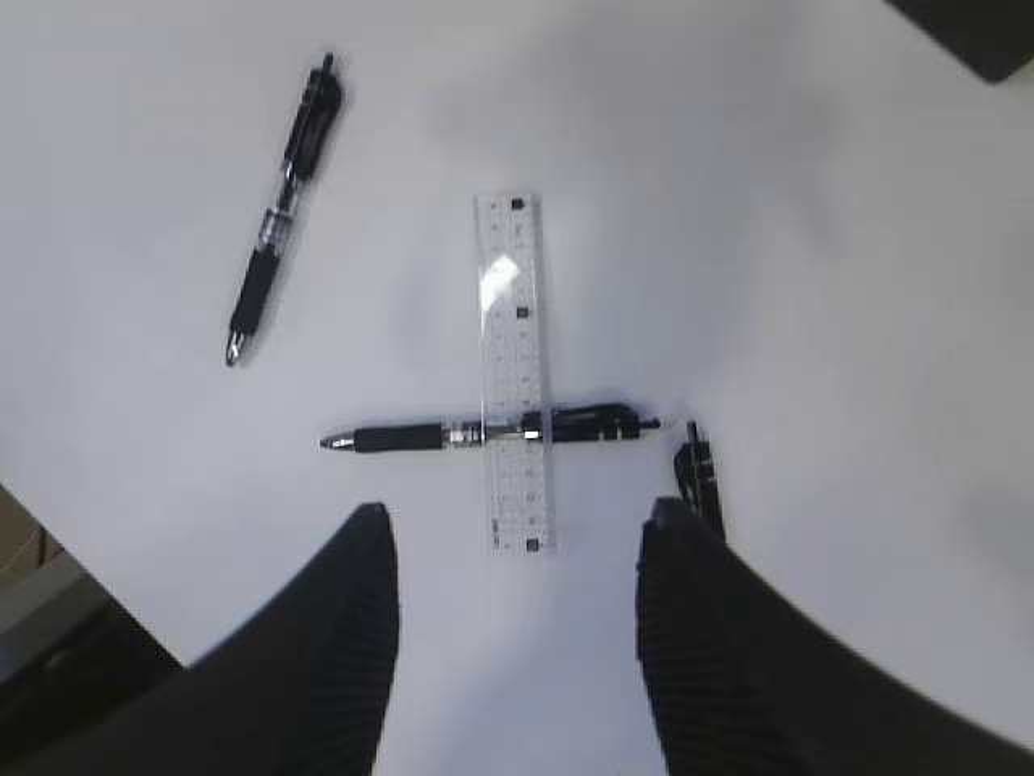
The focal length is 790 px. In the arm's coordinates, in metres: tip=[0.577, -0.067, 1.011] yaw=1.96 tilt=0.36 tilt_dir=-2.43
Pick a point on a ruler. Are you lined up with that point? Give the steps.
Ruler: pixel (514, 372)
Where the gripper would land: (564, 371)
Offset right in the image: about -0.022 m
Offset up in the image: about 0.000 m
Image right, in the arm's axes = (cos(yaw), sin(yaw)) = (cos(1.96), sin(1.96)) = (-0.379, 0.925)
Image up, in the arm's axes = (-sin(yaw), cos(yaw)) = (-0.925, -0.379)
Move = offset right * image right + offset up * image up = -0.022 * (-0.379, 0.925) + 0.000 * (-0.925, -0.379) = (0.008, -0.020) m
Target = tip + move = (0.577, -0.067) + (0.008, -0.020) = (0.585, -0.087) m
Length of the move = sqrt(0.008^2 + (-0.020)^2) = 0.022 m
Lined up (within 0.02 m)? 0.022 >= 0.02, so no
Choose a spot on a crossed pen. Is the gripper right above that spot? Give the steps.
Crossed pen: pixel (485, 432)
Where the gripper would land: (564, 371)
Offset right in the image: about -0.033 m
Offset up in the image: about -0.025 m
Image right, in the arm's axes = (cos(yaw), sin(yaw)) = (cos(1.96), sin(1.96)) = (-0.379, 0.925)
Image up, in the arm's axes = (-sin(yaw), cos(yaw)) = (-0.925, -0.379)
Move = offset right * image right + offset up * image up = -0.033 * (-0.379, 0.925) + (-0.025) * (-0.925, -0.379) = (0.036, -0.021) m
Target = tip + move = (0.577, -0.067) + (0.036, -0.021) = (0.613, -0.088) m
Length of the move = sqrt(0.036^2 + (-0.021)^2) = 0.042 m
Lined up (within 0.02 m)? 0.042 >= 0.02, so no
